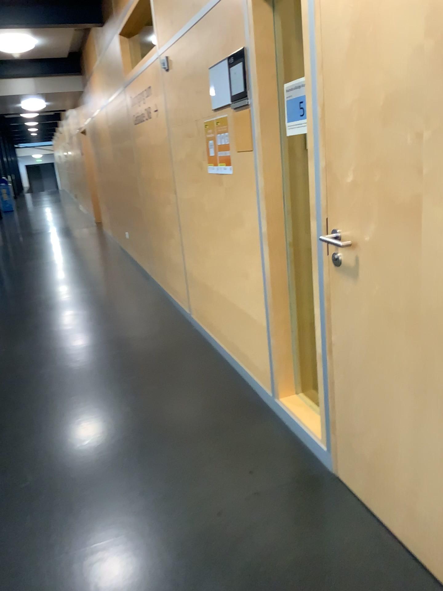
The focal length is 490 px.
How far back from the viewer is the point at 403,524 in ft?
5.43

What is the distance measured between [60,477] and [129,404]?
0.68m

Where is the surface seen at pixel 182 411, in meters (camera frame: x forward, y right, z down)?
(2.73, -0.21, 0.68)

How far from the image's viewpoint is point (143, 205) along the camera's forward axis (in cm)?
495

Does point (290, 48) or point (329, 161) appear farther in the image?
point (290, 48)

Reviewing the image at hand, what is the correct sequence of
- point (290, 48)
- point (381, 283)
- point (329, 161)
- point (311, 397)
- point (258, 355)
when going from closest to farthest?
1. point (381, 283)
2. point (329, 161)
3. point (290, 48)
4. point (311, 397)
5. point (258, 355)

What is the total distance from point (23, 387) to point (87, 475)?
1193mm

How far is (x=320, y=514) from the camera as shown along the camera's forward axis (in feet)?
6.13

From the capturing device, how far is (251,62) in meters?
2.16

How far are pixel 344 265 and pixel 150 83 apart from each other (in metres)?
3.05

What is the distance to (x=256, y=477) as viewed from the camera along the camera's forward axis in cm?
212

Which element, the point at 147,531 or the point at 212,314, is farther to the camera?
the point at 212,314

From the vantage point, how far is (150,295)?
16.1ft

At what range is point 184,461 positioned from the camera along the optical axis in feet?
7.46

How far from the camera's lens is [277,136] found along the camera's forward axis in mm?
2193

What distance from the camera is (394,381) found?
156cm

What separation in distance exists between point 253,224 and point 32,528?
1642mm

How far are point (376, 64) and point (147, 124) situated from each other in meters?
3.31

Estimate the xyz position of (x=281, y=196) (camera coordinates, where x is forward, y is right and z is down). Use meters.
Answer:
(2.37, 0.29, -0.45)

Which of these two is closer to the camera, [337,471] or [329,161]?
[329,161]

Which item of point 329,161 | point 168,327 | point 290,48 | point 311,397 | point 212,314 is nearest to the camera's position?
point 329,161

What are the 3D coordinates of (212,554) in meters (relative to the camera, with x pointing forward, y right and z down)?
(1.73, -0.03, 0.94)

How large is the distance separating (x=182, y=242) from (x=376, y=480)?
247cm
